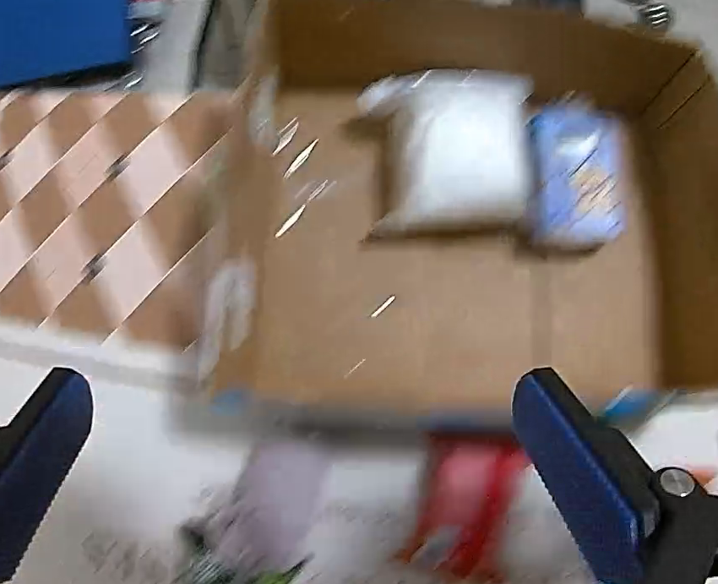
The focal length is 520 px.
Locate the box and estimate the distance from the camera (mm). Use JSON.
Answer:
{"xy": [709, 237], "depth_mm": 313}

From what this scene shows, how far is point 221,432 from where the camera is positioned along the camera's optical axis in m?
0.32

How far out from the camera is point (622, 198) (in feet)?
1.23

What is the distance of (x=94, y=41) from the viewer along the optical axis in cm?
64.4

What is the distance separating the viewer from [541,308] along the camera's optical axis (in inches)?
13.80

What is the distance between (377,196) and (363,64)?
95 mm

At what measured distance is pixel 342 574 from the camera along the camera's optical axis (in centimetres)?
30.8

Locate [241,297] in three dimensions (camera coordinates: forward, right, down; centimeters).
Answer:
(28.3, -6.5, 0.3)

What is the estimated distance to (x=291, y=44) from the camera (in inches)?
12.68

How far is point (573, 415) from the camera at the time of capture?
0.09 m

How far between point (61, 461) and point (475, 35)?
1.096 feet

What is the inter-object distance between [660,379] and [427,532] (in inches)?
8.12

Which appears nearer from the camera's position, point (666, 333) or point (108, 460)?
point (108, 460)

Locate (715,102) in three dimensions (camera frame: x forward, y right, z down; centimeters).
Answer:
(28.9, 26.0, -12.1)

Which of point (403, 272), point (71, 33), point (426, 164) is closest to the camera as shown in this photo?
point (426, 164)

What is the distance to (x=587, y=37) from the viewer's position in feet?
1.03

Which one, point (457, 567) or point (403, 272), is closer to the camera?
point (457, 567)

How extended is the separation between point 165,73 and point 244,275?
0.57 m
